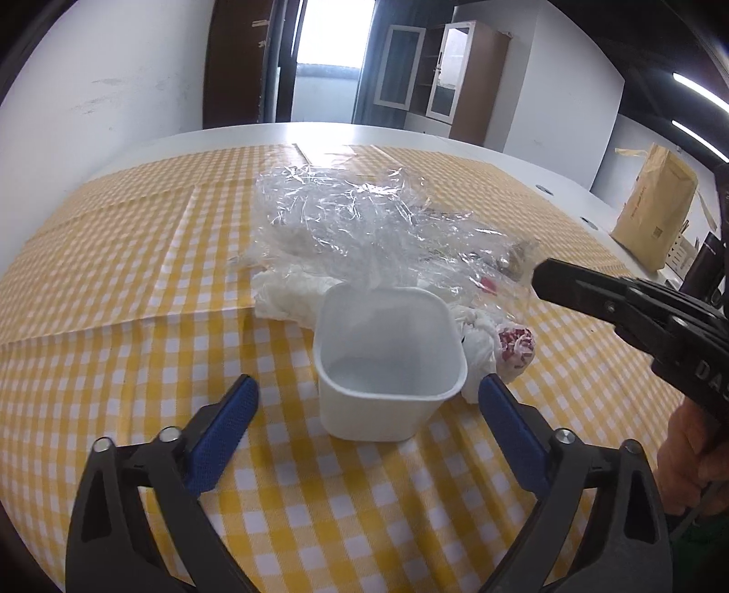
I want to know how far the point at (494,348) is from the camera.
Close to 13.5 cm.
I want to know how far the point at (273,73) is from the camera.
Close to 211.9 cm.
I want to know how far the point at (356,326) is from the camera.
Close to 14.7 cm.
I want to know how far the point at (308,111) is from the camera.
Close to 278.9 cm.
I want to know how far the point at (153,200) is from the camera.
Close to 29.5 cm.
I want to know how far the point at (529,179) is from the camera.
Close to 76.9 cm.
